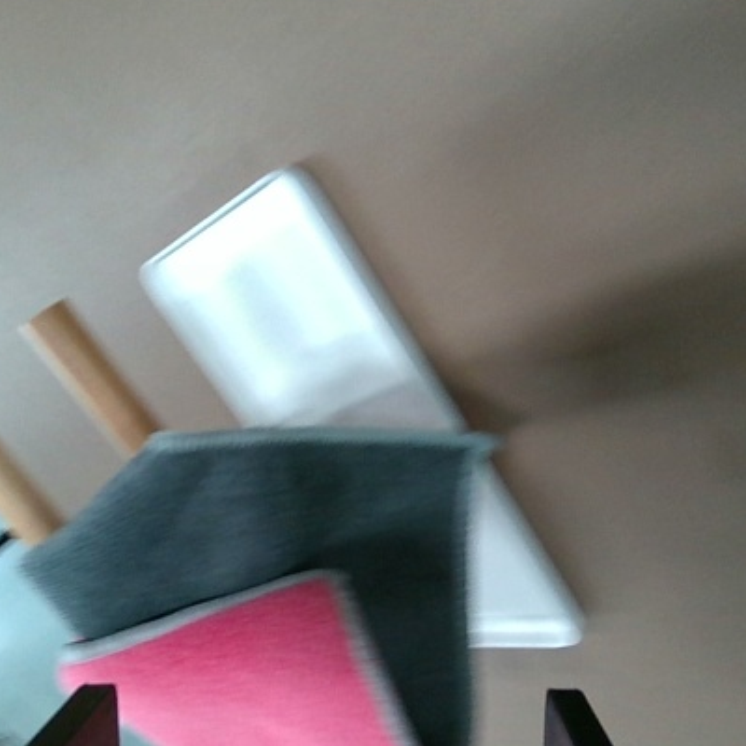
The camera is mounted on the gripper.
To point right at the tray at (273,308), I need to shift 0.03 metres to the left and 0.10 metres up.
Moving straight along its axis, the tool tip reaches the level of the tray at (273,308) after 0.14 metres.
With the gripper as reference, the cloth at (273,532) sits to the left.
